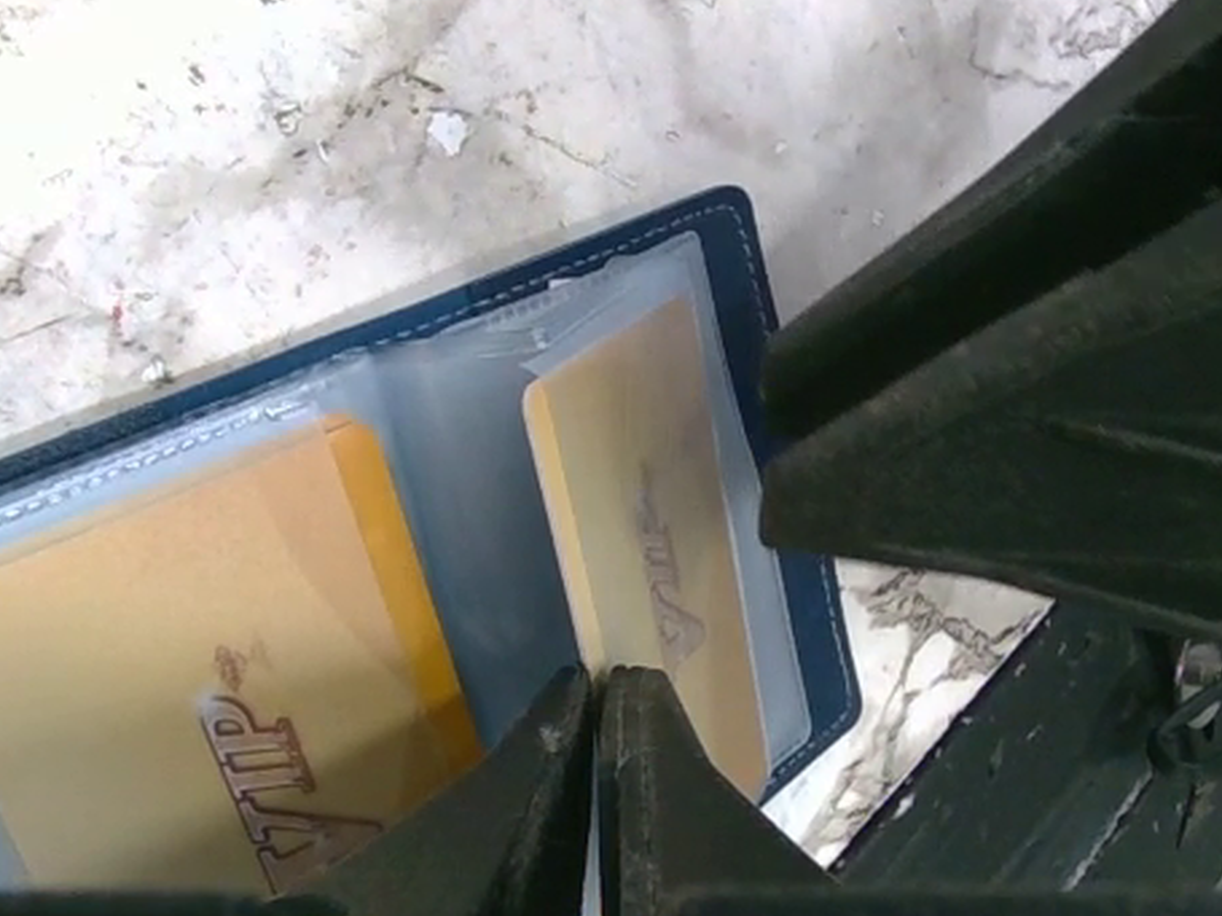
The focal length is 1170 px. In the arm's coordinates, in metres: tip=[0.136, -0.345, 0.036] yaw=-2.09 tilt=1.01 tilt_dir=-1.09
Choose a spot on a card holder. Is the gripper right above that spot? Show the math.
Card holder: pixel (414, 382)
Spot straight below the gripper: (483, 661)
Gap right in the image: about -0.016 m
Gap up in the image: about 0.039 m
Image right, in the arm's axes = (cos(yaw), sin(yaw)) = (cos(-2.09), sin(-2.09)) = (-0.496, -0.868)
Image up, in the arm's axes = (-sin(yaw), cos(yaw)) = (0.868, -0.496)
Move = gap right * image right + gap up * image up = -0.016 * (-0.496, -0.868) + 0.039 * (0.868, -0.496) = (0.042, -0.005) m
Target = tip + move = (0.136, -0.345) + (0.042, -0.005) = (0.178, -0.350) m
Length of the move = sqrt(0.042^2 + (-0.005)^2) = 0.042 m
Lined up (within 0.02 m)? 0.042 >= 0.02, so no
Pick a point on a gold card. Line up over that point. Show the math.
Gold card: pixel (183, 659)
Spot straight below the gripper: (483, 661)
Gap right in the image: about -0.047 m
Gap up in the image: about 0.008 m
Image right, in the arm's axes = (cos(yaw), sin(yaw)) = (cos(-2.09), sin(-2.09)) = (-0.496, -0.868)
Image up, in the arm's axes = (-sin(yaw), cos(yaw)) = (0.868, -0.496)
Move = gap right * image right + gap up * image up = -0.047 * (-0.496, -0.868) + 0.008 * (0.868, -0.496) = (0.030, 0.037) m
Target = tip + move = (0.136, -0.345) + (0.030, 0.037) = (0.166, -0.308) m
Length of the move = sqrt(0.030^2 + 0.037^2) = 0.048 m
Lined up before moving (within 0.02 m)? 0.048 >= 0.02, so no
